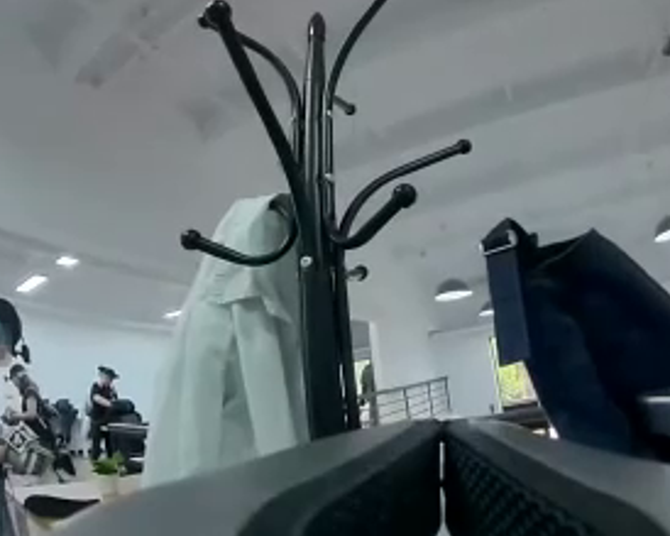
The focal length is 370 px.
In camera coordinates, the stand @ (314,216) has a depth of 39 centimeters.
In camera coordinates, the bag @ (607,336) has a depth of 19 centimeters.
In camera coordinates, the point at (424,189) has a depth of 452 centimeters.
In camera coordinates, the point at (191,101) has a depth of 303 centimeters.
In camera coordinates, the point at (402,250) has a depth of 569 centimeters.
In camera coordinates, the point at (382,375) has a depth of 594 centimeters.
